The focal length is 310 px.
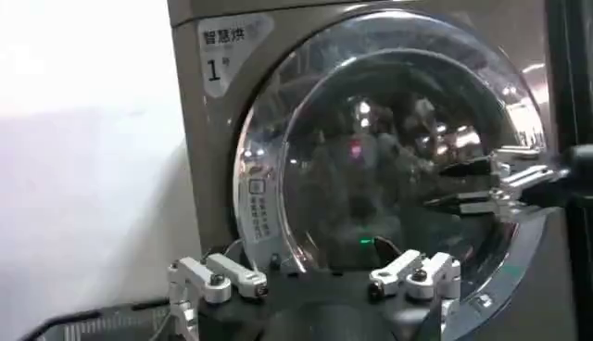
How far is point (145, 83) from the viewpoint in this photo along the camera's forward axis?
1185 millimetres

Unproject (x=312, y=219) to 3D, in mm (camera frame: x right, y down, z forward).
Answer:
(25, 73, 502)

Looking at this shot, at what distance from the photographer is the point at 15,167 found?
1.134 metres

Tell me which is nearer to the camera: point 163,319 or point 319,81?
point 319,81

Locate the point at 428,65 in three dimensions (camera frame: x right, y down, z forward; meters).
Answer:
(0.214, -0.178, 0.496)

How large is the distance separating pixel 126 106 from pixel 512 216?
1.277 metres

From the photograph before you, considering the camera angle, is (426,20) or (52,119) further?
(52,119)

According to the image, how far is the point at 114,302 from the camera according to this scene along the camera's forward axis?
44.95 inches

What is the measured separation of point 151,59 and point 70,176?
1.773 feet

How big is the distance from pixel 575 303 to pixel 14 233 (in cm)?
167.2

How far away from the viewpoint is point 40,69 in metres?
1.149

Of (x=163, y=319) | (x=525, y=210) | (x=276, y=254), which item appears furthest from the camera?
(x=163, y=319)

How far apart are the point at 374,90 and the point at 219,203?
313 mm

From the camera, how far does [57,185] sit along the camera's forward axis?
45.02 inches

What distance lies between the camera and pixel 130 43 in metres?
1.183

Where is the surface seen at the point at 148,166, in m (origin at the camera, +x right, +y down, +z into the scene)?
(-0.573, -0.032, 1.175)

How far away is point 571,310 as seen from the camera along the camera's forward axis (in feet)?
1.868

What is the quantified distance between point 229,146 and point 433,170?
335mm

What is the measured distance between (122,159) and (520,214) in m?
1.249

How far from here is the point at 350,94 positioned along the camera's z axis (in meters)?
0.496

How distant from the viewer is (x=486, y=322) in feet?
1.648

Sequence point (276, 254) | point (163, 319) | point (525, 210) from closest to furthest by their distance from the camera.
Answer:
point (525, 210), point (276, 254), point (163, 319)
